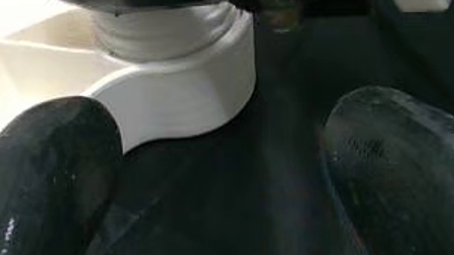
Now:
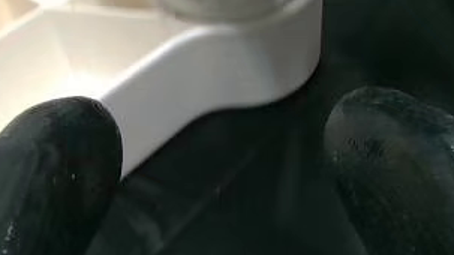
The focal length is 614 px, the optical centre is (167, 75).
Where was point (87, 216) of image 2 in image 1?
on the gripper
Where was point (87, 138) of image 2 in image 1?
on the gripper
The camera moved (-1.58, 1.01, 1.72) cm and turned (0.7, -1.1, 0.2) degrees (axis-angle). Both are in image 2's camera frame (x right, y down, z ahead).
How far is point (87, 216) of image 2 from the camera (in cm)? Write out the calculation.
Match in image 1: it moves with the camera, so can't triangulate
Estimated depth ~ 8.2 cm
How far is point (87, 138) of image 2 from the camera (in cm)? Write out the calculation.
Match in image 1: it moves with the camera, so can't triangulate
Estimated depth ~ 8.5 cm
